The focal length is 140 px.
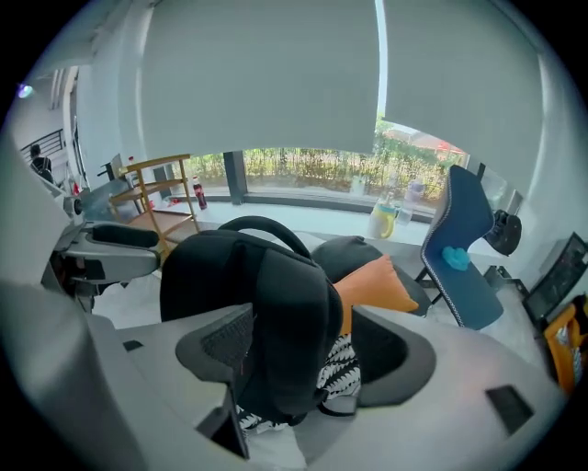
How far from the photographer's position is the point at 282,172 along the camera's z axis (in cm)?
99.9

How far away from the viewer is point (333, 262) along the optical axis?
21.88 inches

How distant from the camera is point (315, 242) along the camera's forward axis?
0.671 metres

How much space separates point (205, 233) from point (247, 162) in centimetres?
104.0

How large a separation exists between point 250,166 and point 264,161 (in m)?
0.125

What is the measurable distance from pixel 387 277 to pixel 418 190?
0.655 metres

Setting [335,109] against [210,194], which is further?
[210,194]

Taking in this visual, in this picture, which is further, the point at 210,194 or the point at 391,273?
the point at 210,194

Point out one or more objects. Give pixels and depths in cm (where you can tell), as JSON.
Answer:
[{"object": "black-and-white patterned cushion", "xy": [342, 363]}, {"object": "orange cushion", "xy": [377, 285], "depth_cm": 39.0}, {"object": "backpack", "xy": [240, 275]}]

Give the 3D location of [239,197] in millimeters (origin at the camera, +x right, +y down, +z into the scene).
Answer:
(-431, -304, 998)

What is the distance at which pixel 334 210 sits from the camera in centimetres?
96.9

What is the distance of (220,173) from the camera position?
1070mm

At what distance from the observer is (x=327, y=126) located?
602mm

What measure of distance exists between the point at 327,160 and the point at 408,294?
2.985 ft

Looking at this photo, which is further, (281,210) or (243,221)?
(281,210)

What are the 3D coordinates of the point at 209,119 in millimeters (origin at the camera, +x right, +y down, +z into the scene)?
(-549, -756, 642)

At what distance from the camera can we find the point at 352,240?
0.598 meters

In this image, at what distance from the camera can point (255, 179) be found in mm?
1066
